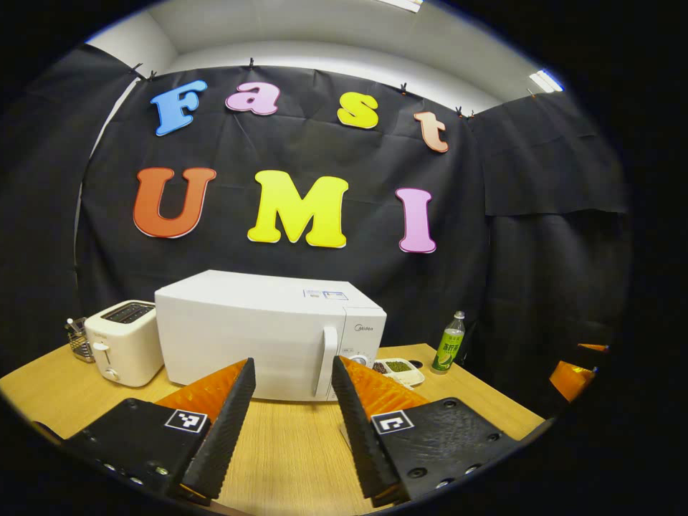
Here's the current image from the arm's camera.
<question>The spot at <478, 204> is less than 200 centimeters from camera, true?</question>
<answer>yes</answer>
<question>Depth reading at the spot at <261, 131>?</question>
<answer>67.9 centimeters</answer>
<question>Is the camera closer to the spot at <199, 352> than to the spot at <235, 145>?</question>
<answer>yes</answer>
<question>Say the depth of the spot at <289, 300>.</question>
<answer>37.3 centimeters</answer>
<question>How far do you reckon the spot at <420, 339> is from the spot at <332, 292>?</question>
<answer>59.7 centimeters</answer>
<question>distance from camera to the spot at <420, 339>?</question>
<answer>85.7 centimeters</answer>
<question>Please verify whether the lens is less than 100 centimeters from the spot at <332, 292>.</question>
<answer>yes</answer>
